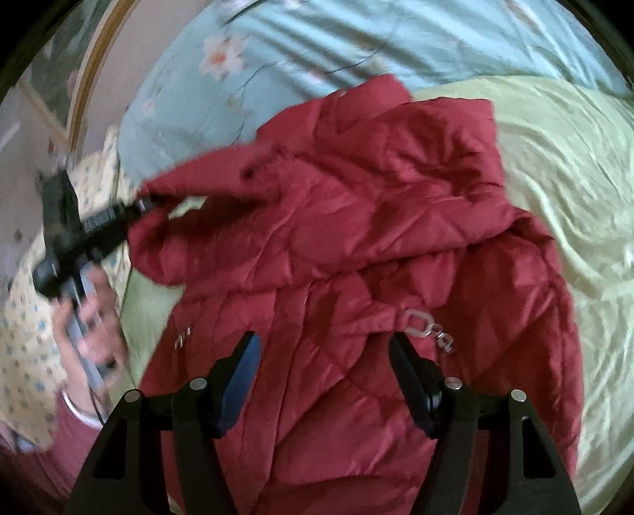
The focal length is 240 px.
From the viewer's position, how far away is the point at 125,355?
18.4 cm

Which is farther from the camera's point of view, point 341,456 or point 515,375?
point 341,456

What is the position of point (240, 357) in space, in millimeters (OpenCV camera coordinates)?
(-32, 34, 91)

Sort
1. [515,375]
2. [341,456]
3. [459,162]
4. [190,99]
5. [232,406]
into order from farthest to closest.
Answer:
[190,99]
[459,162]
[341,456]
[515,375]
[232,406]

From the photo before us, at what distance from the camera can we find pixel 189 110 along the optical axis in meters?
0.391

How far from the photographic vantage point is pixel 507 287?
0.409 feet

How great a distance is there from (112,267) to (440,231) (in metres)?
0.801

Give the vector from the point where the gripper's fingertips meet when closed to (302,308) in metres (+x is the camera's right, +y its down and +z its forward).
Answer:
(-0.017, -0.004, 0.092)

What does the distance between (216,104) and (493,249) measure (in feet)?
1.701

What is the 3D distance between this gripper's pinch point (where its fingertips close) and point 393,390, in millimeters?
65

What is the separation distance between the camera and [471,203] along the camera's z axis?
0.160m

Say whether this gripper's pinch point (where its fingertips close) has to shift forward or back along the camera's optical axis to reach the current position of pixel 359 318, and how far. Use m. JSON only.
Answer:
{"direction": "forward", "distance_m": 0.047}

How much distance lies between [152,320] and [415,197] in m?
0.556

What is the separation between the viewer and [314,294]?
0.222 m

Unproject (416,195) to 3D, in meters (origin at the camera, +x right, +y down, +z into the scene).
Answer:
(0.084, -0.067, 0.196)

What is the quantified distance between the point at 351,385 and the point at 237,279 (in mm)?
165

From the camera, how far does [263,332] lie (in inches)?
9.07

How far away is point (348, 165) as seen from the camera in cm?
24.1

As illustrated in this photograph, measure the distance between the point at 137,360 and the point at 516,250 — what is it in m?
0.653

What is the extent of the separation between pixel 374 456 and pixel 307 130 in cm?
40.5

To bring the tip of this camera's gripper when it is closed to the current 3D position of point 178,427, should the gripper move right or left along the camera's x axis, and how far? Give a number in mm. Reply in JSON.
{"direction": "left", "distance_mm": 41}

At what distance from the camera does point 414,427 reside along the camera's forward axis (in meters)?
0.122

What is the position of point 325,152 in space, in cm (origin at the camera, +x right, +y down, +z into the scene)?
(0.6, -13.9, 26.2)

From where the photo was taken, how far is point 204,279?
0.288m

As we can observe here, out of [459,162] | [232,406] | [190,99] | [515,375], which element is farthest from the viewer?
[190,99]

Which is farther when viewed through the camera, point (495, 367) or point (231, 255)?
point (231, 255)

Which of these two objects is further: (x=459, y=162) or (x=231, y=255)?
(x=231, y=255)
